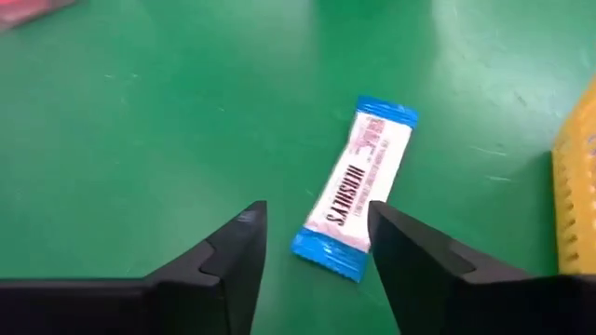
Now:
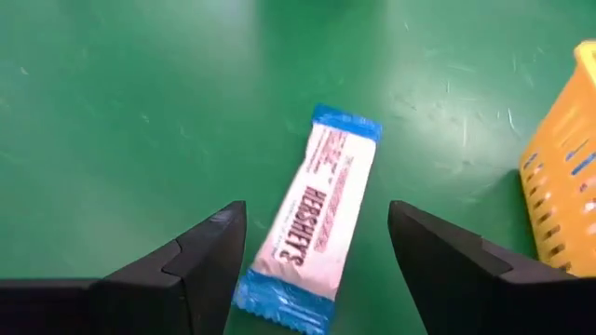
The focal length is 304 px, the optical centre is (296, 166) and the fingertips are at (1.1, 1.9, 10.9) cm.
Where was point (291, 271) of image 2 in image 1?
[334, 229]
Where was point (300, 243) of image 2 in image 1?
[342, 209]
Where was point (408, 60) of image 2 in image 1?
[456, 45]
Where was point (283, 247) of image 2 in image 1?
[329, 211]
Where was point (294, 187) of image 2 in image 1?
[339, 165]
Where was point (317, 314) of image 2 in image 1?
[353, 261]
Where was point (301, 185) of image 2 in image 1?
[344, 164]
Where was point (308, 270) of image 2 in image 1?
[348, 229]
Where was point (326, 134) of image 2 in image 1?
[367, 121]
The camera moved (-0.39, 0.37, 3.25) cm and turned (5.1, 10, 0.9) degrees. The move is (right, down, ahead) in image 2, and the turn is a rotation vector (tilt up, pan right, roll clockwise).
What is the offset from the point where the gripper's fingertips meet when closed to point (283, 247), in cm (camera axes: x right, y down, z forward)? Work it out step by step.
In image 1: (329, 211)
Lens distortion: small
Without the rotation = (329, 211) rotated by (-5.1, -10, -0.9) degrees = (277, 239)
Parallax in y = 239 - 247 = -8 px, too small to triangulate
Depth by eye ≈ 11.4 cm
Right of the camera = (x - centre x) × depth / focal length = (283 - 296) × 11.4 / 304 = -0.5 cm
Down from the camera = (y - centre y) × depth / focal length = (247 - 166) × 11.4 / 304 = 3.0 cm
Offset = (right, down, depth) - fingertips = (-0.5, 3.0, 11.4) - (1.1, 1.9, 10.9) = (-1.6, 1.1, 0.5) cm
Between the fingers? maybe
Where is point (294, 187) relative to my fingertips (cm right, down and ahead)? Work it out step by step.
In image 1: (339, 165)
Lens distortion: small
Without the rotation = (339, 165) rotated by (-5.1, -10, -0.9) degrees = (286, 192)
Parallax in x = 286 - 294 = -8 px, too small to triangulate
Depth by eye ≈ 12.9 cm
Right of the camera = (x - centre x) × depth / focal length = (294 - 296) × 12.9 / 304 = -0.1 cm
Down from the camera = (y - centre y) × depth / focal length = (187 - 166) × 12.9 / 304 = 0.9 cm
Offset = (right, down, depth) - fingertips = (-0.1, 0.9, 12.9) - (1.1, 1.9, 10.9) = (-1.2, -1.0, 2.0) cm
Between the fingers? no
